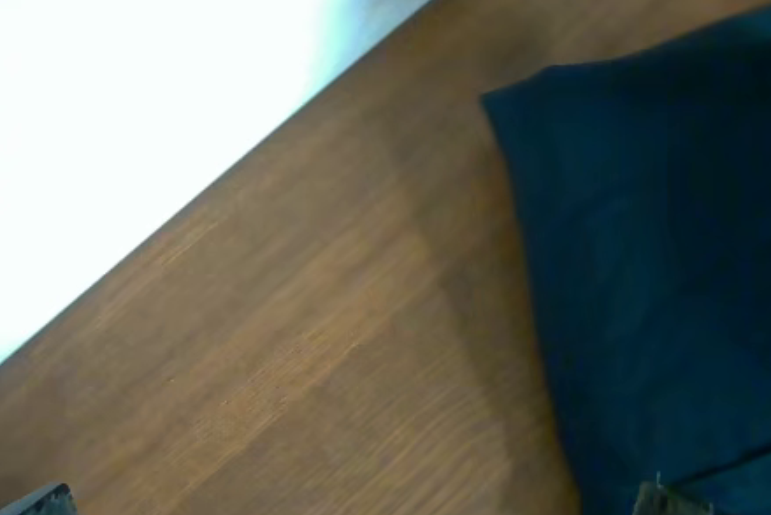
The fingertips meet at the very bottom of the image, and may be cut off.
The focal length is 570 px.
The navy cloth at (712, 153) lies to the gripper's right.
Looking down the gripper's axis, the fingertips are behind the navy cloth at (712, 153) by 256 millimetres.
